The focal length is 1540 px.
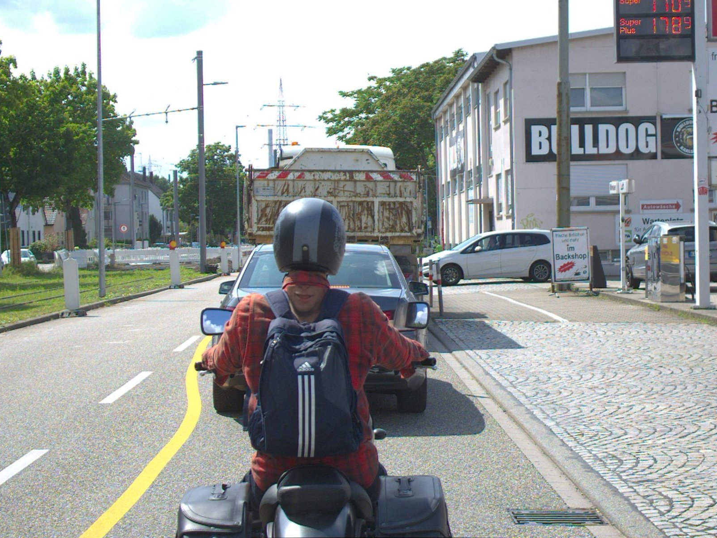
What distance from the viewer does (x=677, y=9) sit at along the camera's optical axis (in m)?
25.4

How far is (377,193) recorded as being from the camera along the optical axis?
70.8ft

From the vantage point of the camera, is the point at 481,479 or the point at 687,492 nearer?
the point at 687,492

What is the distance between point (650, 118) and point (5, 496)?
139 ft

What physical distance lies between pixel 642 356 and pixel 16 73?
44.7 metres

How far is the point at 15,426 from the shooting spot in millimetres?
12666

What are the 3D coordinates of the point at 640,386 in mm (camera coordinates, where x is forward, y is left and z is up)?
(14855, -2725, -1127)

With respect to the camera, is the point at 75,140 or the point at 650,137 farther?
the point at 75,140

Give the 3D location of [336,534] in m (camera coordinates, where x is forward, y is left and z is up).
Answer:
(4.53, 0.06, -0.78)

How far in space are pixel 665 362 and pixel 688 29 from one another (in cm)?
983

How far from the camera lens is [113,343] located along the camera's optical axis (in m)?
21.9

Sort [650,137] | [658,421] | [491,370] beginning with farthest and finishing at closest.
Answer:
1. [650,137]
2. [491,370]
3. [658,421]

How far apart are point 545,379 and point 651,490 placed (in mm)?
6527

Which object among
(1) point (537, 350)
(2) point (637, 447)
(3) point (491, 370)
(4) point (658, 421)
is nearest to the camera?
(2) point (637, 447)

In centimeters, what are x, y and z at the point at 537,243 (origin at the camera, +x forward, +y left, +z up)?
(4660, -544, 76)

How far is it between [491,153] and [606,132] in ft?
46.1

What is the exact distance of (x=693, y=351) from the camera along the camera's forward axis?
18174mm

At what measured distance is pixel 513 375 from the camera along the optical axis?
1656 centimetres

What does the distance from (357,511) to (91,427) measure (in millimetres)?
7998

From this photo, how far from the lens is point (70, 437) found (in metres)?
11.8

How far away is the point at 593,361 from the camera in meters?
17.8

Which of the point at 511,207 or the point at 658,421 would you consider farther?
the point at 511,207

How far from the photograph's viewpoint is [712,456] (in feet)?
33.9
